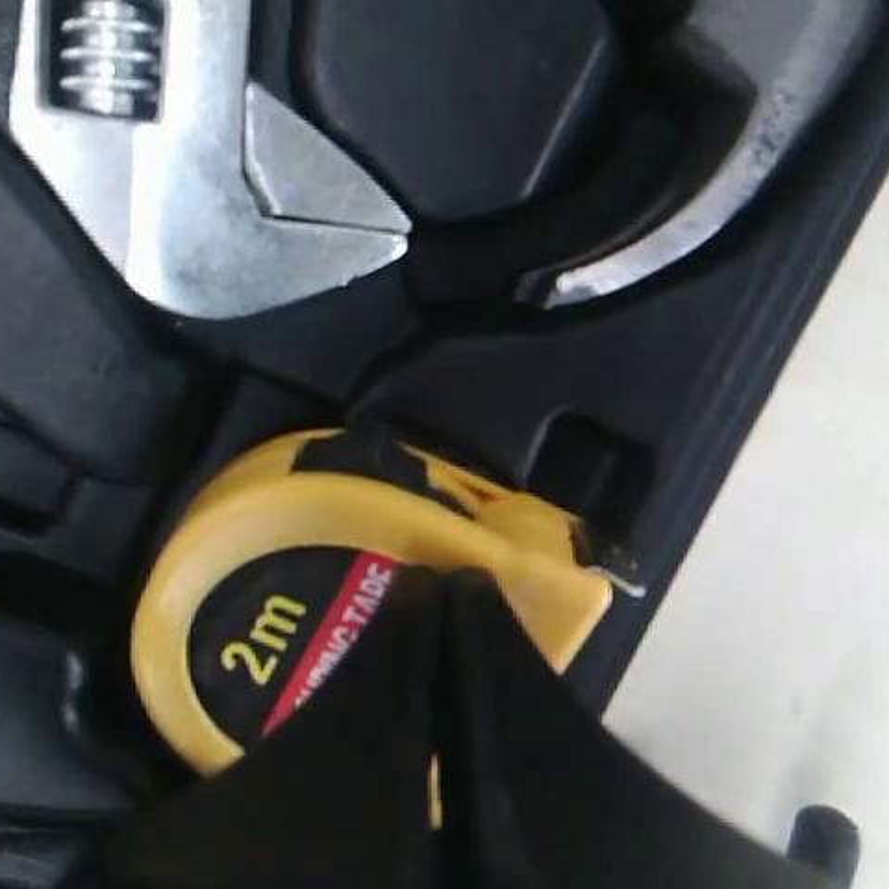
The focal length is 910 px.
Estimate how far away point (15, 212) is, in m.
0.106
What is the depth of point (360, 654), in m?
0.091
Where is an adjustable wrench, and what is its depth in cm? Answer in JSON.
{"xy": [200, 167], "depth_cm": 10.7}
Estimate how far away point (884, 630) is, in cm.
17.6
